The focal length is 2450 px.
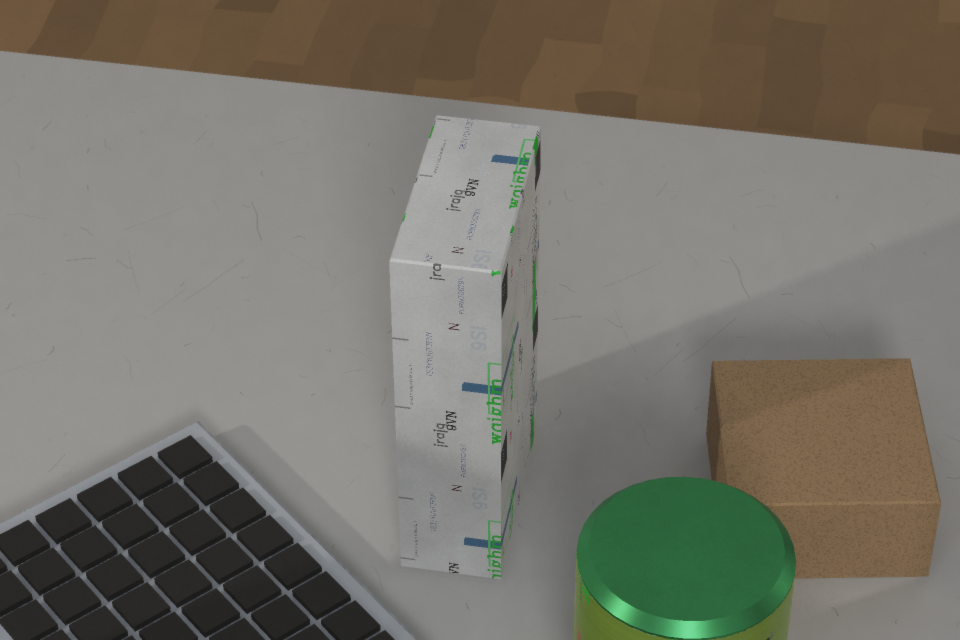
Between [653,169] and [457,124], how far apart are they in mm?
253

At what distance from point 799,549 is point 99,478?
0.280 metres

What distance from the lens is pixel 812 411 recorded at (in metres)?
0.968

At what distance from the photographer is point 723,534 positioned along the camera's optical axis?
828 millimetres

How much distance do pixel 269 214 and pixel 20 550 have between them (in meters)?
0.240

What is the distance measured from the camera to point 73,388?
1.043m

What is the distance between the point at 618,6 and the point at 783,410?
1519mm

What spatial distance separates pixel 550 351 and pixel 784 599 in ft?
0.878

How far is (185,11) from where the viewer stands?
2.444m

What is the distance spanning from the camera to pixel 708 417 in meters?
1.009

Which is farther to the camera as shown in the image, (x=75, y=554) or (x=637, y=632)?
(x=75, y=554)

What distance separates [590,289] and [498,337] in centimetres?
22.0

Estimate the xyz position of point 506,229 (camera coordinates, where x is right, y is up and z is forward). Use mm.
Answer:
(9, 32, 870)

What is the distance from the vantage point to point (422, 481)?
0.930 meters

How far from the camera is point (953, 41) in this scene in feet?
7.873

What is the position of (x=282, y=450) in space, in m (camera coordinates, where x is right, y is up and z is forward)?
(-0.082, -0.054, 1.014)

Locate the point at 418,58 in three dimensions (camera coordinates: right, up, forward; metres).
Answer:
(-0.060, 0.255, 2.383)

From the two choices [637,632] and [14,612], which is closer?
[637,632]

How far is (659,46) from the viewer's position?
2.396 metres

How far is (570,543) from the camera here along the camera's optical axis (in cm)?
97.5

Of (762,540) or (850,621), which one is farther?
(850,621)
